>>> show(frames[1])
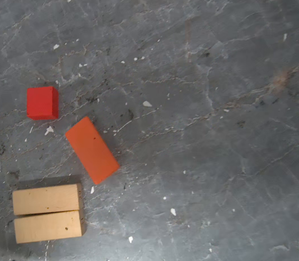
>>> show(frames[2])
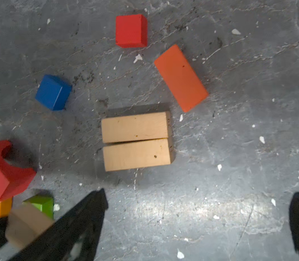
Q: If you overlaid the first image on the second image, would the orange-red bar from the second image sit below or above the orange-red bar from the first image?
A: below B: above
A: B
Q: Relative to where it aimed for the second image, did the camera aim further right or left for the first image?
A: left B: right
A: B
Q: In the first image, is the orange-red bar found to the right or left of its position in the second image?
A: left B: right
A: A
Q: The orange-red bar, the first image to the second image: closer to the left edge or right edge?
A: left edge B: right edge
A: B
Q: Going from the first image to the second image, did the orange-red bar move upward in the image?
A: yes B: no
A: A
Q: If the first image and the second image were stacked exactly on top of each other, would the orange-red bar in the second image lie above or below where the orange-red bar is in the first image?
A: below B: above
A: B
